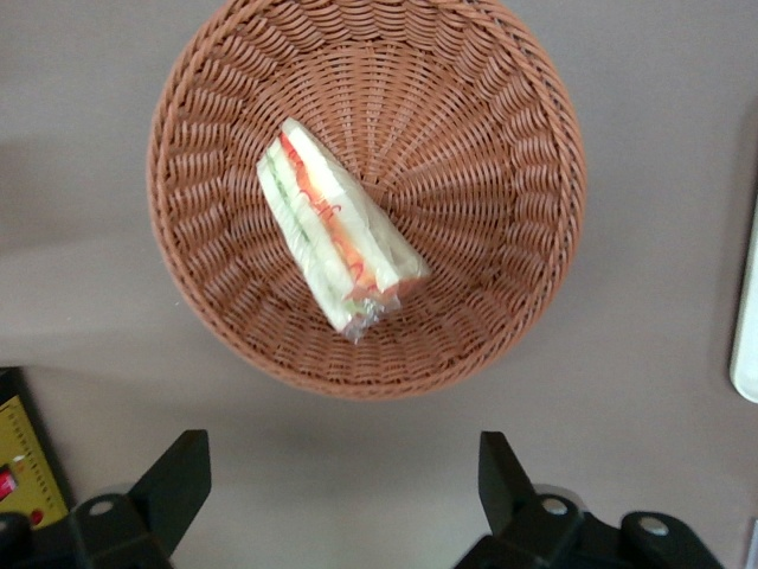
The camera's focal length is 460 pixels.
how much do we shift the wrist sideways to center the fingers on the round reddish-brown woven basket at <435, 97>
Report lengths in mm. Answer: Right by 50 mm
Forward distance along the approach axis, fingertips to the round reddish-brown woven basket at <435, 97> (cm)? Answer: ~18.1 cm
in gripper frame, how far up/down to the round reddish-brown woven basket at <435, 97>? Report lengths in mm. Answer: Up by 158 mm
